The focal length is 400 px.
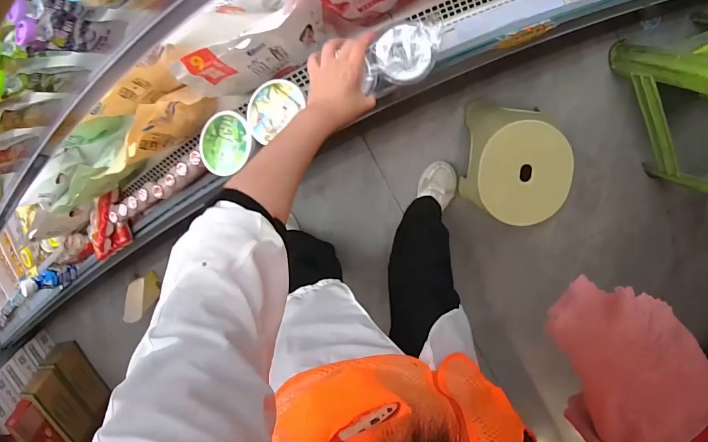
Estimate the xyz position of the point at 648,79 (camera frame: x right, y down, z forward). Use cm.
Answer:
(70.5, -35.1, 73.9)

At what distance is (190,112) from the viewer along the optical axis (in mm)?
662

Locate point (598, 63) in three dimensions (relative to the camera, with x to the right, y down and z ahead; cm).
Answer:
(65.0, -43.8, 88.4)

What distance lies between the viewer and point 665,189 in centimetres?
97.9

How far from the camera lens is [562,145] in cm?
79.6

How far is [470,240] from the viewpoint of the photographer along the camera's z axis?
1164mm

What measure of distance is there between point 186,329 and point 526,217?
2.749 ft

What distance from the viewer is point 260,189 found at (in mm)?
358

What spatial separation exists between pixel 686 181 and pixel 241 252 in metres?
1.048

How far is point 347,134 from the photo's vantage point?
3.492ft

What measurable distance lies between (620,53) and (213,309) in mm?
1094

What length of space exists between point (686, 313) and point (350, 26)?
157.6cm

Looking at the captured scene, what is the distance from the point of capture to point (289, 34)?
578mm

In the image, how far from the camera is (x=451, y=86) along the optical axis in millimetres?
966

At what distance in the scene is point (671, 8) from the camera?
78.4cm

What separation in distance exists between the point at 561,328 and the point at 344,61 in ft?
1.305

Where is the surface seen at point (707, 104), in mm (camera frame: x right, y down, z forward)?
(1069, -361, 836)
